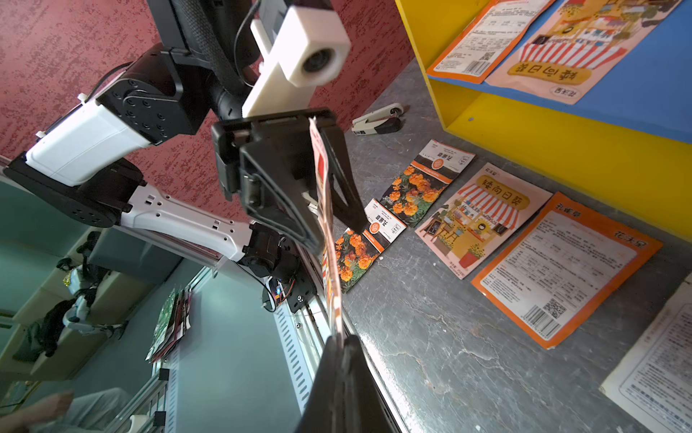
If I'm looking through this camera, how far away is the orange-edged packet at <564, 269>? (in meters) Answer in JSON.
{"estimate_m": 0.305}
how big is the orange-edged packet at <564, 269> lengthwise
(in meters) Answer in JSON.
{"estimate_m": 0.169}
